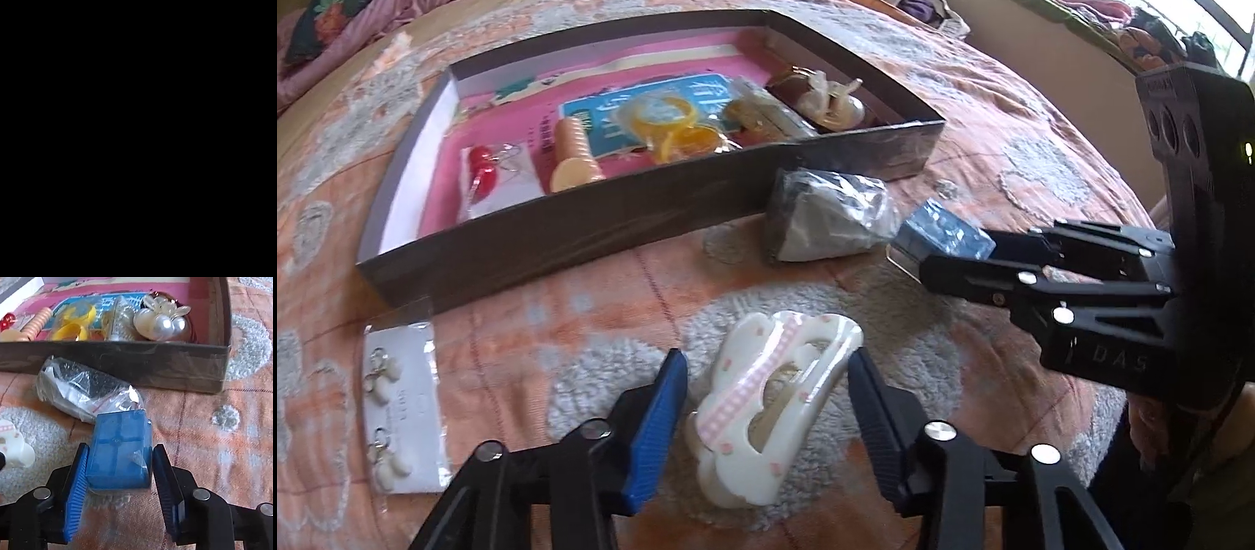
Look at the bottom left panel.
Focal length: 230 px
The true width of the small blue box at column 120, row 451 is 31 millimeters.
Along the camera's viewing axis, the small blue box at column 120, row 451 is 107 millimeters out.
